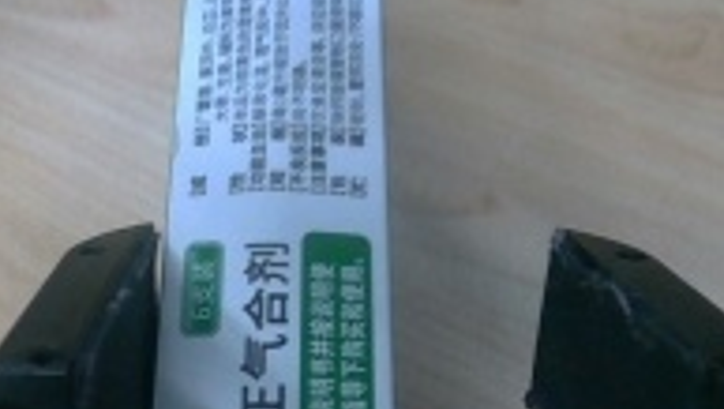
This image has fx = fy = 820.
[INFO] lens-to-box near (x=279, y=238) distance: 9.6 cm.
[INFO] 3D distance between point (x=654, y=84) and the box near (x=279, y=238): 15.3 cm.
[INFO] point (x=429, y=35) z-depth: 22.3 cm.
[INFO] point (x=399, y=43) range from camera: 22.2 cm.
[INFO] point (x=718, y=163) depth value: 21.1 cm.
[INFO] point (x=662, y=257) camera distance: 19.9 cm.
